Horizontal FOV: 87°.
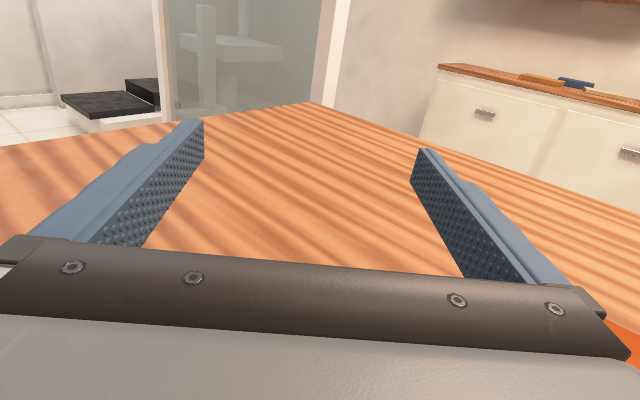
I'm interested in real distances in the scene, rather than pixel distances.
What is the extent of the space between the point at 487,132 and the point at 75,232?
2359mm

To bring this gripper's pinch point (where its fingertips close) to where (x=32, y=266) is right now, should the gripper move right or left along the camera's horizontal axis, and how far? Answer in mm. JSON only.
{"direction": "left", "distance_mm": 53}

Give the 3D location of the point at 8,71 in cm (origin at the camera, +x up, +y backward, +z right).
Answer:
(100.6, -263.4, -243.9)

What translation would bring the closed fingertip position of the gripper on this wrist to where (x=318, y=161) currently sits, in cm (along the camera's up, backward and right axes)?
(5.7, -54.8, 0.1)

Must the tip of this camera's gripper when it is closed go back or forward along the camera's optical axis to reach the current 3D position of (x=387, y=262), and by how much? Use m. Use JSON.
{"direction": "forward", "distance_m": 0.267}

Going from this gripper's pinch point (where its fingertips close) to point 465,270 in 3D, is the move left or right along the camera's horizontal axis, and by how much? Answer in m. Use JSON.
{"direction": "right", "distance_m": 0.065}

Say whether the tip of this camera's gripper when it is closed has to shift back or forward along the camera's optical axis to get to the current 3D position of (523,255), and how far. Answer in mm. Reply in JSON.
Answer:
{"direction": "back", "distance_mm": 91}

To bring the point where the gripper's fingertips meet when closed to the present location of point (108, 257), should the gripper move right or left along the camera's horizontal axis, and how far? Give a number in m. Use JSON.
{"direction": "left", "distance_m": 0.041}

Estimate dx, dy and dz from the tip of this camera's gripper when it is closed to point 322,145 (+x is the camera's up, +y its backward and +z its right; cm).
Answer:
(10.8, -64.2, 1.1)

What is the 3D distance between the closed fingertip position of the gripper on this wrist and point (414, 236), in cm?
38.1

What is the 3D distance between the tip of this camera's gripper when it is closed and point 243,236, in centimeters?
30.3

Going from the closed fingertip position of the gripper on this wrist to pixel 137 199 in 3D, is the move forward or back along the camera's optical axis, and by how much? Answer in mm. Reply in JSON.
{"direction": "back", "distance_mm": 86}

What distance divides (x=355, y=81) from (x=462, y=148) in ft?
4.76

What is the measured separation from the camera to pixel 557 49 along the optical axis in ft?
7.42

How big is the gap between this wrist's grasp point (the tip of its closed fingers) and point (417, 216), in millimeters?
437

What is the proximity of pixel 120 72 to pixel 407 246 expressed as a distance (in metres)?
3.50

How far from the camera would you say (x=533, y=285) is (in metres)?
0.09

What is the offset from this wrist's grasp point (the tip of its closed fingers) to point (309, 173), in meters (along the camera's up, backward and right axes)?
(0.025, -0.487, -0.017)

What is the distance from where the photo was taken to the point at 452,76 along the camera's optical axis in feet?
7.08

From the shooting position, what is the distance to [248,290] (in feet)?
0.23
